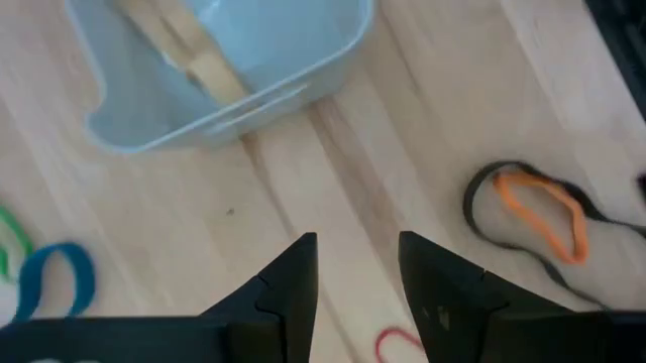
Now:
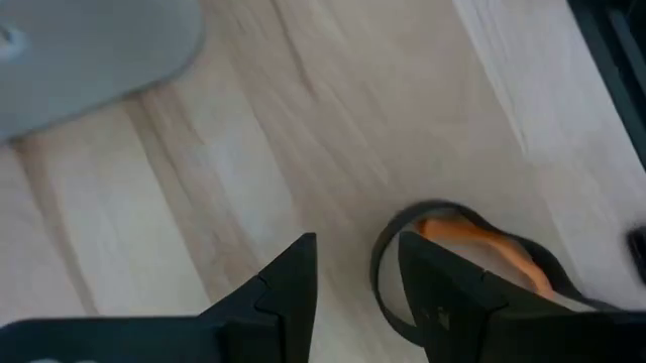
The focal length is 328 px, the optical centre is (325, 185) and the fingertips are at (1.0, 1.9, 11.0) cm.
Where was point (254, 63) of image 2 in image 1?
[384, 80]
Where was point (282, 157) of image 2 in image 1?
[403, 138]
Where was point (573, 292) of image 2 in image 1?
[598, 215]
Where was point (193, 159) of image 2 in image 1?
[349, 143]
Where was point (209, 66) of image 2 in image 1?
[356, 83]
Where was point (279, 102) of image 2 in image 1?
[400, 103]
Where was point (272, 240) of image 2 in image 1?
[399, 189]
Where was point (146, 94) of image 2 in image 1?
[318, 104]
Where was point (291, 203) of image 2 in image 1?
[410, 166]
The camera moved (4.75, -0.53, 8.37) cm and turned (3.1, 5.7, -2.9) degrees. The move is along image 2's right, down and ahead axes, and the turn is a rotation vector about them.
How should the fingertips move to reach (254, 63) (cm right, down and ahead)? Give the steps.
Same point in image 1: (384, 80)
Lens distortion: small
With the camera's turn undone = (384, 80) rotated by (-3.1, -5.7, 2.9) degrees = (355, 103)
Disparity in x = 355 - 254 = 101 px
Pixels from centre = 355 - 325 = 30 px
Depth = (focal length · move right - pixels from centre · move ahead) / disparity = (328 · 4.75 - 30 · 8.37) / 101 = (1558 - 251.1) / 101 = 1306.9 / 101 = 12.9 cm
Right of the camera = (x - centre x) · depth / focal length = (254 - 325) · 12.9 / 328 = -2.8 cm
Down from the camera = (y - centre y) · depth / focal length = (63 - 185) · 12.9 / 328 = -4.8 cm
Offset = (right, down, depth) - fingertips = (-2.8, -4.8, 12.9) - (1.0, 1.9, 11.0) = (-3.8, -6.7, 1.9) cm
If I closed now, would that point be between the fingertips? no
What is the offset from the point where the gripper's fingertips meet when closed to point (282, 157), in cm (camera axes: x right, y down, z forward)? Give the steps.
Same point in image 1: (403, 138)
Lens distortion: small
With the camera's turn undone = (403, 138) rotated by (-3.1, -5.7, 2.9) degrees = (371, 160)
Disparity in x = 371 - 282 = 89 px
Pixels from centre = 371 - 325 = 46 px
Depth = (focal length · move right - pixels from centre · move ahead) / disparity = (328 · 4.75 - 46 · 8.37) / 89 = (1558 - 385.02) / 89 = 1172.98 / 89 = 13.2 cm
Right of the camera = (x - centre x) · depth / focal length = (282 - 325) · 13.2 / 328 = -1.7 cm
Down from the camera = (y - centre y) · depth / focal length = (157 - 185) · 13.2 / 328 = -1.1 cm
Offset = (right, down, depth) - fingertips = (-1.7, -1.1, 13.2) - (1.0, 1.9, 11.0) = (-2.7, -3.0, 2.2) cm
If I closed now, would that point be between the fingertips? no
